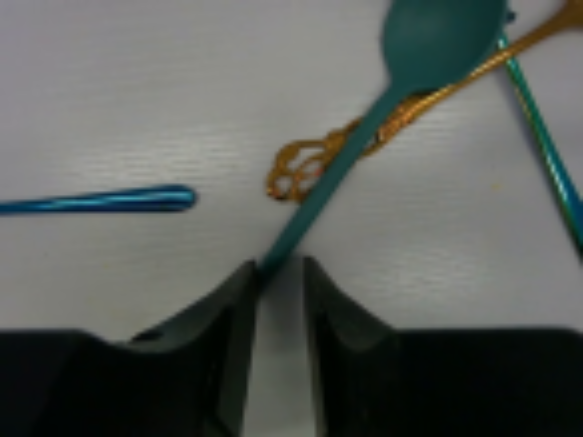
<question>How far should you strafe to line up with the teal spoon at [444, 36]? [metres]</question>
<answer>right 0.066 m</answer>
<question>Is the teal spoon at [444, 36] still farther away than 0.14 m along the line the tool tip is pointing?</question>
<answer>no</answer>
